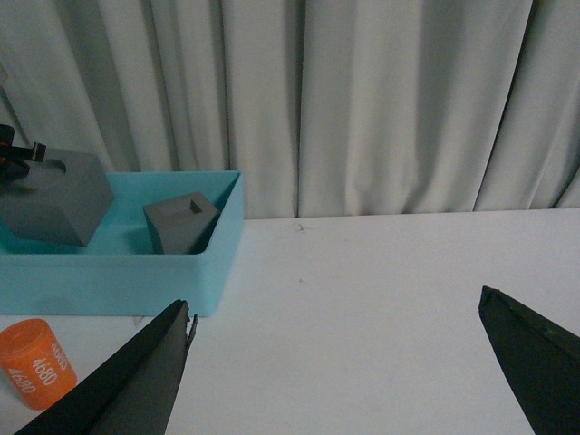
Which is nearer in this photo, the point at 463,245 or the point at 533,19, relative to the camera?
the point at 533,19

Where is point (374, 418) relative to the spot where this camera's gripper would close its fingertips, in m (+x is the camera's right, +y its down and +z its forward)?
(0.073, 0.166, 0.243)

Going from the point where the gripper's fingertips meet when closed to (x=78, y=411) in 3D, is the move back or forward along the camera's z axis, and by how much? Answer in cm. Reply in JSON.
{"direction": "back", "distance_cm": 3.8}

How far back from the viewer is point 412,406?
0.352 metres

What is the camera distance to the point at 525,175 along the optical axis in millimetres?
613

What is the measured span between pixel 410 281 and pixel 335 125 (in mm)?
256

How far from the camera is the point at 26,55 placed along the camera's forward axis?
50.0 cm

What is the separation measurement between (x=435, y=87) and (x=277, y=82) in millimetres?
236

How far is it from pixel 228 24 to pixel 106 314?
41.0cm

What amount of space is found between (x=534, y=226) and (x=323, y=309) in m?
0.423

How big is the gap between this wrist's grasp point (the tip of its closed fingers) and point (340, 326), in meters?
0.362

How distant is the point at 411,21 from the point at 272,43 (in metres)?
0.193

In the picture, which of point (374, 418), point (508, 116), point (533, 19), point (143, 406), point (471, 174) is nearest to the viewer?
point (143, 406)

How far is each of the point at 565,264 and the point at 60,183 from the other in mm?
702

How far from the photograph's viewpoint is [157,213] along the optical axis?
0.518 m

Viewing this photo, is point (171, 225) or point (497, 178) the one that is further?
point (497, 178)

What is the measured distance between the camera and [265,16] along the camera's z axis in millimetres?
482

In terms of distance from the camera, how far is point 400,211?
67.2cm

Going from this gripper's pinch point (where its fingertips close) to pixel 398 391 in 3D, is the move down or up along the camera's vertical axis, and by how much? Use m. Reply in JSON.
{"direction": "down", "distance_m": 0.151}

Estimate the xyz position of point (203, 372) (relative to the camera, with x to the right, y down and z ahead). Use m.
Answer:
(-0.095, 0.164, 0.391)

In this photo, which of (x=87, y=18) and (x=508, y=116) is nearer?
(x=87, y=18)

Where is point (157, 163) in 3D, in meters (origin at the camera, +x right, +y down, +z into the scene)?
(-0.220, -0.096, 0.595)

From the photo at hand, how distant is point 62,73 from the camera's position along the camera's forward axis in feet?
1.685

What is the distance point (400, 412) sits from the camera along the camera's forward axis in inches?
13.65

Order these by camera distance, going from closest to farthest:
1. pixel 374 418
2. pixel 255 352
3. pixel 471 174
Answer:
1. pixel 374 418
2. pixel 255 352
3. pixel 471 174

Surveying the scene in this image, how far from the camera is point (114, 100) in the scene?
0.552 meters

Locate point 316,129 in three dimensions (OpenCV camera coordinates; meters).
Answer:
(0.040, -0.143, 0.559)
